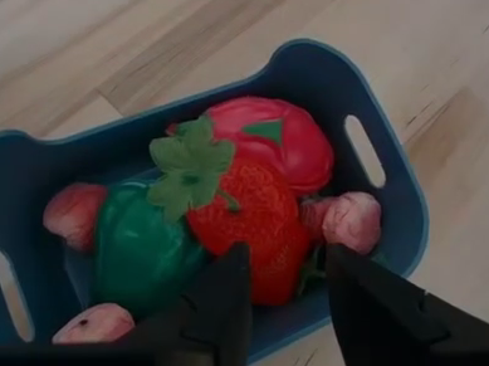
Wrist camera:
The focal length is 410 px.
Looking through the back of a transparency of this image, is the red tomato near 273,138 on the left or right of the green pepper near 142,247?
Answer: Left
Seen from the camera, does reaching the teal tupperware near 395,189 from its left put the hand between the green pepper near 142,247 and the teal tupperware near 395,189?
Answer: Yes
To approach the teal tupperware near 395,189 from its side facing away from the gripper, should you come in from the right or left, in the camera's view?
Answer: Right
